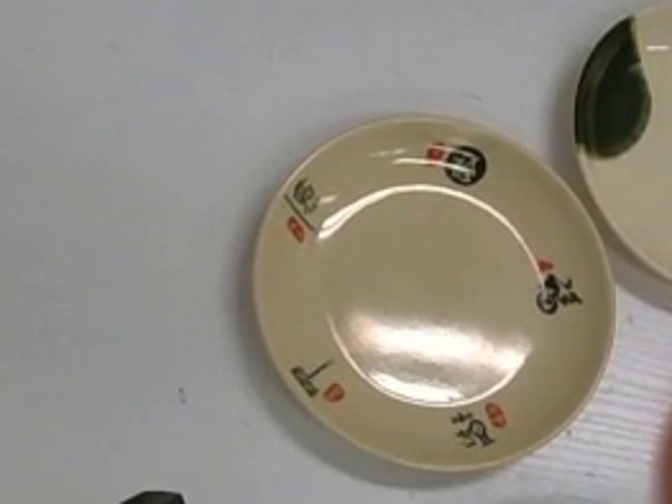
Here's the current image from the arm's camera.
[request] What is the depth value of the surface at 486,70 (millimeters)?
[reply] 464 mm.
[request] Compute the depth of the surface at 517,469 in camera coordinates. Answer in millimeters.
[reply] 399 mm.
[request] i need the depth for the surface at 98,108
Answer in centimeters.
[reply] 42.8 cm.
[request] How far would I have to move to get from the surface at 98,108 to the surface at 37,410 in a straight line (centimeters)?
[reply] 12.3 cm.
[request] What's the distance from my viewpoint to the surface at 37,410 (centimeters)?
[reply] 38.2 cm.
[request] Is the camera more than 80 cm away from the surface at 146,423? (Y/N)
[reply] N.
